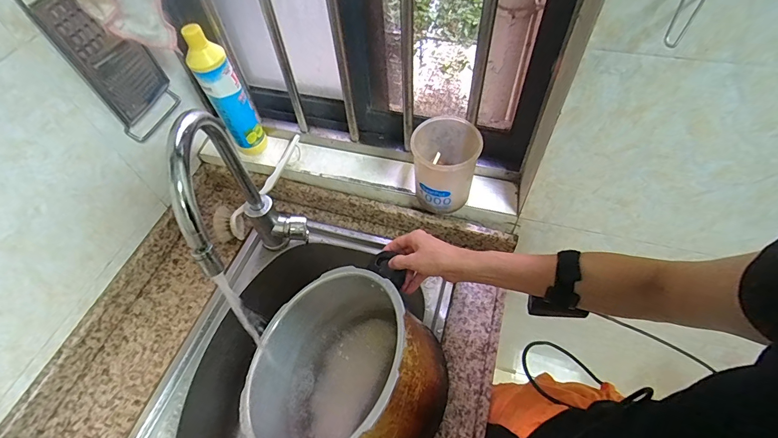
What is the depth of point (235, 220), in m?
0.68
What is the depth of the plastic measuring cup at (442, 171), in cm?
59.7
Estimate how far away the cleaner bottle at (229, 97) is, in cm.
63.9
